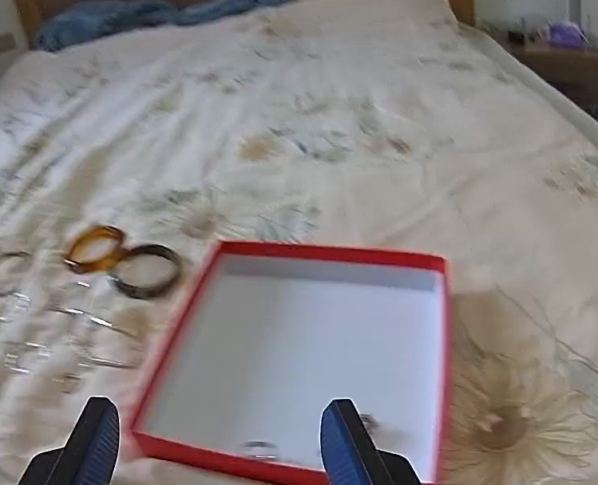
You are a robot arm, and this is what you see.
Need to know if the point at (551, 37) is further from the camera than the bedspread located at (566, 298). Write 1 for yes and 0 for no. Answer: 1
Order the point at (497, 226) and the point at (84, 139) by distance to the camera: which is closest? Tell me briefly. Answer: Closer: the point at (497, 226)
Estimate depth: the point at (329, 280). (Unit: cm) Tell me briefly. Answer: It's roughly 44.0 cm from the lens.
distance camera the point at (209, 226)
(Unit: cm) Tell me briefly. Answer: I'd say 53.9 cm.
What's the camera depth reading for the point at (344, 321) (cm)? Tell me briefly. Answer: It's roughly 40.5 cm from the lens.
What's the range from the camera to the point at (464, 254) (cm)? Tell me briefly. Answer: Roughly 45.1 cm.
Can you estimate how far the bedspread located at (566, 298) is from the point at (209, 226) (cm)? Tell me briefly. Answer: 37.3 cm or so.
